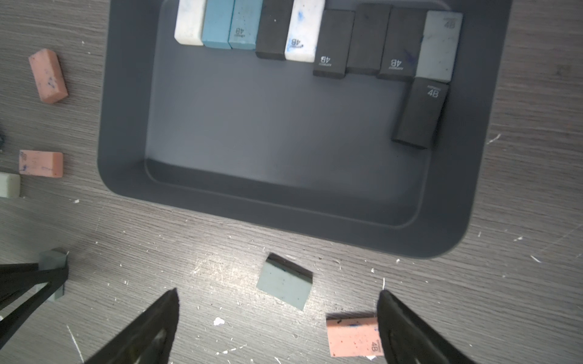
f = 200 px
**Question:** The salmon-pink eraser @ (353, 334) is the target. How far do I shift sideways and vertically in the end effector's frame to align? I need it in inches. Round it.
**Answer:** 2 right; 4 down

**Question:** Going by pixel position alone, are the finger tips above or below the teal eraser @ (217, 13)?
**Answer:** below

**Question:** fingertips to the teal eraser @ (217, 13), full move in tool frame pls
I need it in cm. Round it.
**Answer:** 6 left; 13 up; 15 forward

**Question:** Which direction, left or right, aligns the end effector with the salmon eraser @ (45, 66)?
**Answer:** left

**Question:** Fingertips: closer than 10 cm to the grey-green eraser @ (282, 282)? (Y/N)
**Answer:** Y

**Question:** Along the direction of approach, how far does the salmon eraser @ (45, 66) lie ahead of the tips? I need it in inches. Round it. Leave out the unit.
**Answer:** 7

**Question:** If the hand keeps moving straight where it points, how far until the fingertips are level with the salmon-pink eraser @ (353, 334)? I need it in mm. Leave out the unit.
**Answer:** 36

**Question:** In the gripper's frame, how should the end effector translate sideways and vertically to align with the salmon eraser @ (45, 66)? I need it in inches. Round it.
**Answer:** 10 left; 4 up

